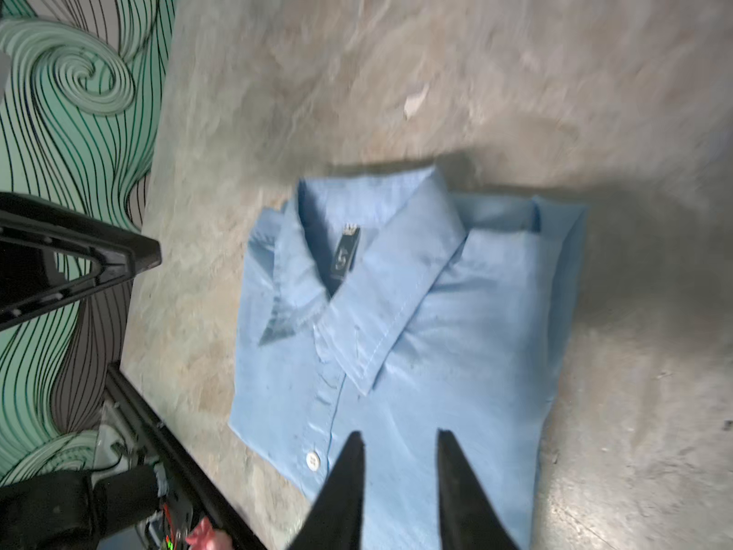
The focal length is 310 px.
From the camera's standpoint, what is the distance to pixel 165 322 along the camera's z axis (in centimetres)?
50.8

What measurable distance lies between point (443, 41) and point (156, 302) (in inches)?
21.38

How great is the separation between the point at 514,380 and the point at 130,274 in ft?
0.664

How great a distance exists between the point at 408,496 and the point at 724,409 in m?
0.152

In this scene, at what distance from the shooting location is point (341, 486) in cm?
7.2

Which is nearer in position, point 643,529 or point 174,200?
point 643,529

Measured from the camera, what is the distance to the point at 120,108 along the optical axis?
598mm

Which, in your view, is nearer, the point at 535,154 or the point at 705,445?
the point at 705,445

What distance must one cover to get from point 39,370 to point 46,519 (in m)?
0.353

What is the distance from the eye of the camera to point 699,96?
13.0cm

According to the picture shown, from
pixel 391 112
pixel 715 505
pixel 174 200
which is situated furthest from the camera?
pixel 174 200

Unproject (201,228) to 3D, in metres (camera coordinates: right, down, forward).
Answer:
(-0.226, -0.061, 0.455)

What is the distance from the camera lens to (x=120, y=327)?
0.663 m

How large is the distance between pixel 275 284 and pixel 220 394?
209 mm

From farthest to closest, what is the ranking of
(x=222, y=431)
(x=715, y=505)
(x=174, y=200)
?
(x=174, y=200), (x=222, y=431), (x=715, y=505)

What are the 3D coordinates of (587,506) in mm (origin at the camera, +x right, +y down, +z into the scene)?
(115, 113, 150)

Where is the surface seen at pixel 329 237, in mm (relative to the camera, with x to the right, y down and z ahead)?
(-26, -27, 237)

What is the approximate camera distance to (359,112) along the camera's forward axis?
0.899ft

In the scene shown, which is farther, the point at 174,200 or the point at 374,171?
the point at 174,200

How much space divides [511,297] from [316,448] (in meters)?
0.163

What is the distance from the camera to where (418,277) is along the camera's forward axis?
16.3 centimetres

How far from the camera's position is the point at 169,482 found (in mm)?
428

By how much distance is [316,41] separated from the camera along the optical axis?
1.049 feet
